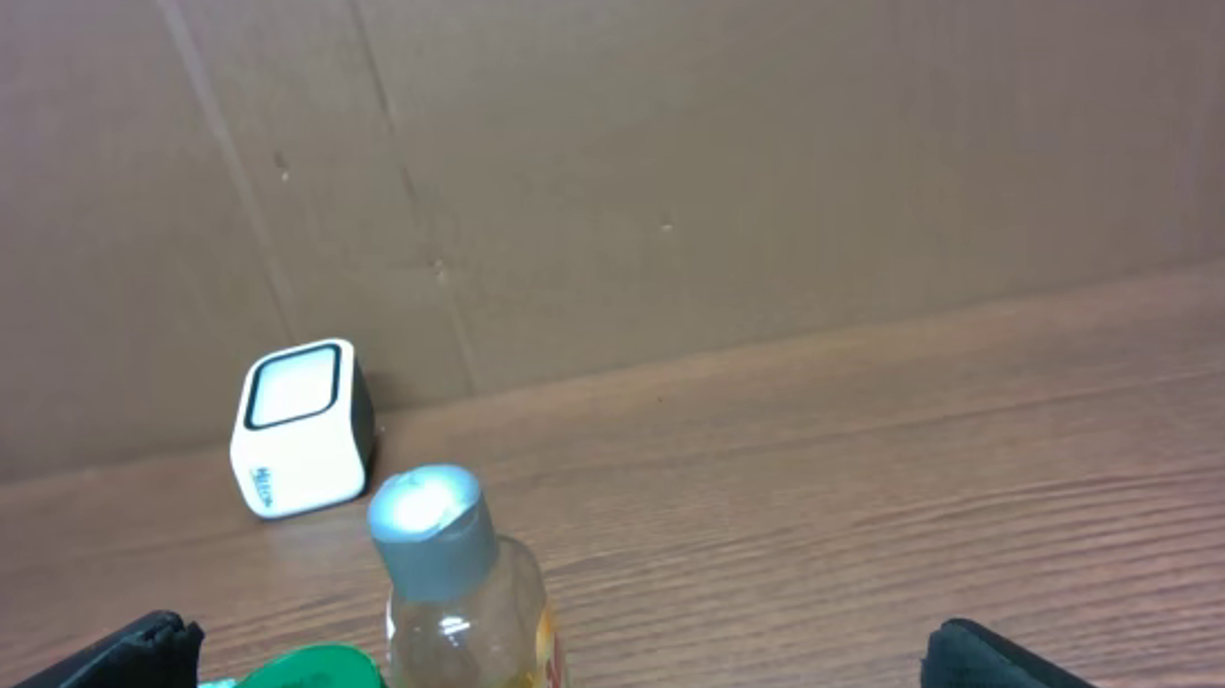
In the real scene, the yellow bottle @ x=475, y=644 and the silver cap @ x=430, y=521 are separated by 3.7 cm, point to point.
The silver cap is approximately 2.8 cm in width.
